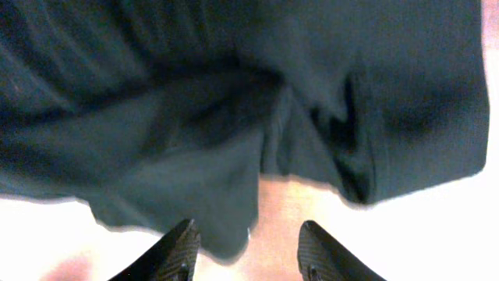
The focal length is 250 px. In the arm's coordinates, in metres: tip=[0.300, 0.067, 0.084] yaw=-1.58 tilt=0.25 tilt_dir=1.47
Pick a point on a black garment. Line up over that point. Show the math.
Black garment: pixel (378, 80)
Where the gripper would land: (280, 139)
Gap right in the picture ≈ 0.055 m
Gap up in the picture ≈ 0.044 m
Picture right, in the arm's axes = (cos(yaw), sin(yaw)) = (cos(-1.58), sin(-1.58)) = (-0.009, -1.000)
Picture up, in the arm's axes = (-sin(yaw), cos(yaw)) = (1.000, -0.009)
Move = gap right × picture right + gap up × picture up = 0.055 × (-0.009, -1.000) + 0.044 × (1.000, -0.009) = (0.044, -0.055) m
New position = tip + move = (0.300, 0.067) + (0.044, -0.055) = (0.344, 0.012) m
Length of the move = √(0.044² + (-0.055)²) = 0.070 m
Lined up before moving (within 0.02 m)? 0.070 ≥ 0.02, so no
